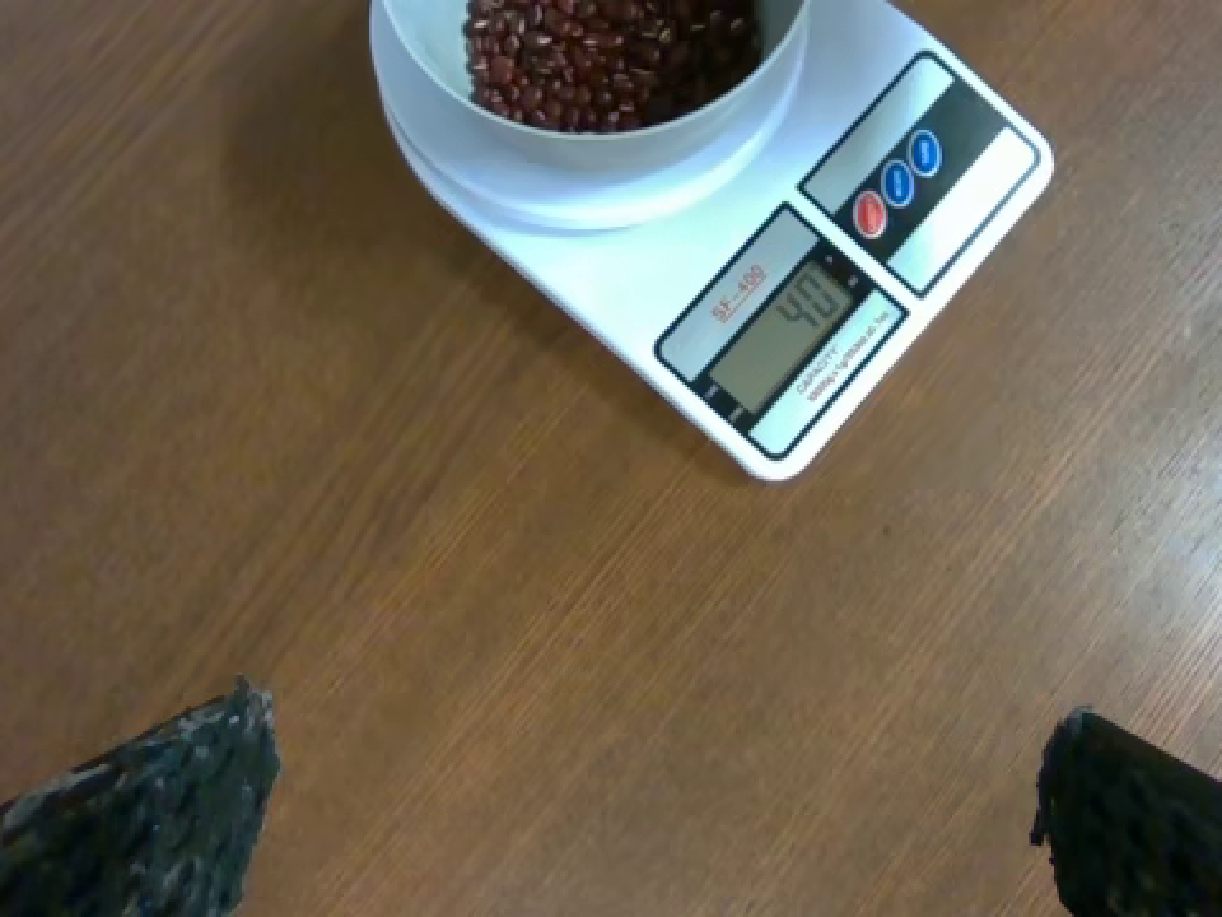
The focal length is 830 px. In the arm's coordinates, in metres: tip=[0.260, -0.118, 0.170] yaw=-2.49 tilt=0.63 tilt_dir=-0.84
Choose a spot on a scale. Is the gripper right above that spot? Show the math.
Scale: at (762, 266)
Where the gripper would land: (697, 654)
Gap right in the picture ≈ 0.022 m
Gap up in the picture ≈ 0.126 m
Picture right, in the arm's axes = (cos(yaw), sin(yaw)) = (cos(-2.49), sin(-2.49)) = (-0.795, -0.606)
Picture up, in the arm's axes = (-sin(yaw), cos(yaw)) = (0.606, -0.795)
Move = gap right * picture right + gap up * picture up = 0.022 * (-0.795, -0.606) + 0.126 * (0.606, -0.795) = (0.059, -0.114) m
Target = tip + move = (0.260, -0.118) + (0.059, -0.114) = (0.319, -0.232) m
Length of the move = sqrt(0.059^2 + (-0.114)^2) = 0.128 m
Lined up (within 0.02 m)? 0.128 >= 0.02, so no
